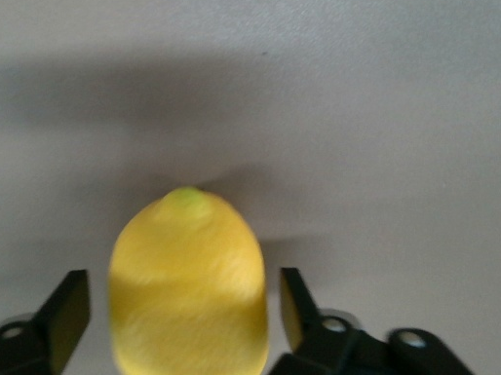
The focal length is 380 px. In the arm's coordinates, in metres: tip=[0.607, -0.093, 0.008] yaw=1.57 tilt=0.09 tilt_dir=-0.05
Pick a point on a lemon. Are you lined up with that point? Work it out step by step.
Lemon: pixel (188, 309)
Spot straight below the gripper: (184, 279)
Error right in the image ≈ 0.005 m
Error up in the image ≈ 0.016 m (measured parallel to the ground, though from here the point appears below the landing spot)
Image right, in the arm's axes = (cos(yaw), sin(yaw)) = (cos(1.57), sin(1.57)) = (0.001, 1.000)
Image up, in the arm's axes = (-sin(yaw), cos(yaw)) = (-1.000, 0.001)
Move = error right × image right + error up × image up = 0.005 × (0.001, 1.000) + 0.016 × (-1.000, 0.001) = (-0.016, 0.005) m
Goal = tip + move = (0.607, -0.093) + (-0.016, 0.005) = (0.591, -0.088) m
Length of the move = √((-0.016)² + 0.005²) = 0.017 m
Lined up (within 0.02 m)? 0.017 < 0.02, so yes
